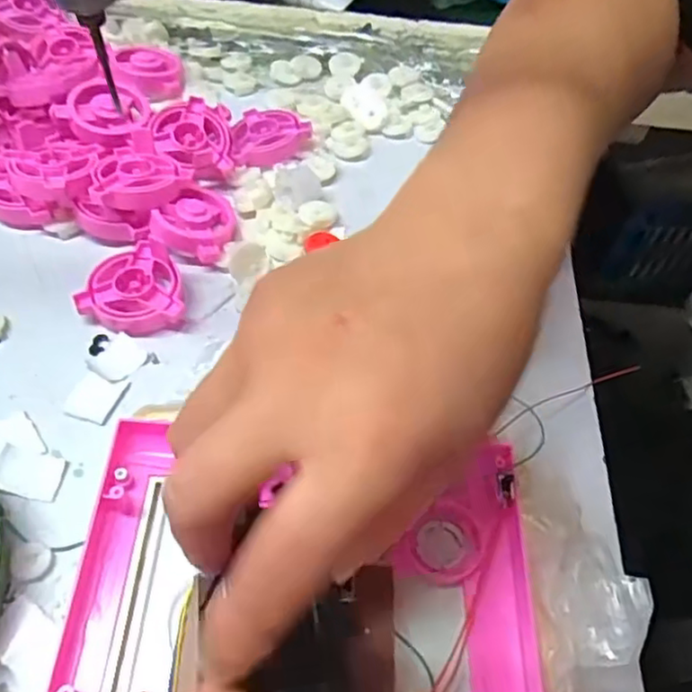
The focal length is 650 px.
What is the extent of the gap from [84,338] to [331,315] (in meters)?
0.211

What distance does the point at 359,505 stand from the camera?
0.519 feet

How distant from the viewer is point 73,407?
1.035ft

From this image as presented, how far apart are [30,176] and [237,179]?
0.119 metres

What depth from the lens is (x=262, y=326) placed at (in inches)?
7.22

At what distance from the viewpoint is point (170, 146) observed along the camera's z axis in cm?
39.8

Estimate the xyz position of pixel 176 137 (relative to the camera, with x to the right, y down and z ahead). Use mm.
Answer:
(-104, -127, 400)

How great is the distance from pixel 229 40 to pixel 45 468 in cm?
35.3

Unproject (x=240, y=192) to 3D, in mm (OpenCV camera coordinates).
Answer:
(-65, -94, 402)

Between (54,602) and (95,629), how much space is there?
0.149 feet

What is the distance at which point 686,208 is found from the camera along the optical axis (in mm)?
887

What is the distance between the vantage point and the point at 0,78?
418 millimetres

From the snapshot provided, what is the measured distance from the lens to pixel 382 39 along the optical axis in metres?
0.497

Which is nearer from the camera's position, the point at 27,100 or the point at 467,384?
the point at 467,384

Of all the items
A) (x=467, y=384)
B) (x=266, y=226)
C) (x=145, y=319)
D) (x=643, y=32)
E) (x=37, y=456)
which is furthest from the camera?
(x=266, y=226)

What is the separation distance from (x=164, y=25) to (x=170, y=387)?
314 millimetres

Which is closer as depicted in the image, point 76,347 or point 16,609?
point 16,609

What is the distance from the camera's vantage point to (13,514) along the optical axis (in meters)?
0.283

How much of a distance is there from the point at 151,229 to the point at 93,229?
0.039m

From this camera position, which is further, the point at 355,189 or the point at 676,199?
the point at 676,199

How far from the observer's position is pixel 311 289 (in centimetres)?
18.4

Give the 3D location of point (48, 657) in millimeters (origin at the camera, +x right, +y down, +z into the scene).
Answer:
(-115, 120, 252)

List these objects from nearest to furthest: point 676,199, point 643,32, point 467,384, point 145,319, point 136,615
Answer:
point 467,384
point 136,615
point 643,32
point 145,319
point 676,199
